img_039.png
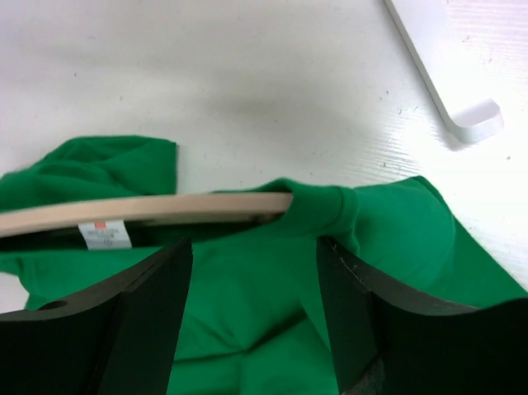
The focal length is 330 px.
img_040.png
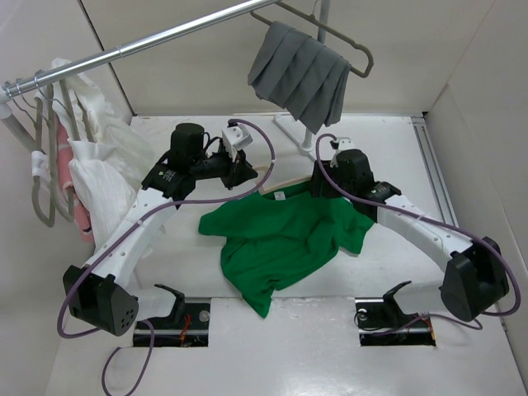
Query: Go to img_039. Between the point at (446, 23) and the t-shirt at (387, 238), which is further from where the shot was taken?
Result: That would be the point at (446, 23).
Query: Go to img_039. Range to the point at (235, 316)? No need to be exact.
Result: Somewhere near 27 centimeters.
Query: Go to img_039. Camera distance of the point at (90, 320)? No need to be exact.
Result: I'd estimate 6 centimeters.
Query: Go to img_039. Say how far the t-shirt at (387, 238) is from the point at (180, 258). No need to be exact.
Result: I'd say 10 centimeters.
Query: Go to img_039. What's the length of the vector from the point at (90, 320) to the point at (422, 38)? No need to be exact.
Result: Just about 28 centimeters.
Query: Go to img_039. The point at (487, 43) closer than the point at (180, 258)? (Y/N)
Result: N.
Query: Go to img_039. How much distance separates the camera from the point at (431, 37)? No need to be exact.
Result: I'd estimate 24 centimeters.
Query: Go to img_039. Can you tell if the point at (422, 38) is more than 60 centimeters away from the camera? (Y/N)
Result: N.
